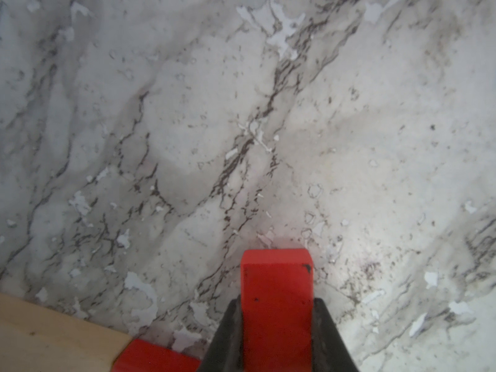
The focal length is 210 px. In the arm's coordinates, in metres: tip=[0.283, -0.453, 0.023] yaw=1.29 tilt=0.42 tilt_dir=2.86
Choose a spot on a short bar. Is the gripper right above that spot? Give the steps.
Short bar: pixel (276, 290)
Spot straight below the gripper: (270, 307)
Error right in the picture: about 0.002 m
Error up in the picture: about 0.015 m
Picture right, in the arm's axes = (cos(yaw), sin(yaw)) = (cos(1.29), sin(1.29)) = (0.277, 0.961)
Picture up, in the arm's axes = (-sin(yaw), cos(yaw)) = (-0.961, 0.277)
Move = error right * picture right + error up * picture up = 0.002 * (0.277, 0.961) + 0.015 * (-0.961, 0.277) = (-0.014, 0.006) m
Target = tip + move = (0.283, -0.453) + (-0.014, 0.006) = (0.269, -0.447) m
Distance to move = sqrt((-0.014)^2 + 0.006^2) = 0.015 m
Lined up (within 0.02 m)? 0.015 < 0.02, so yes
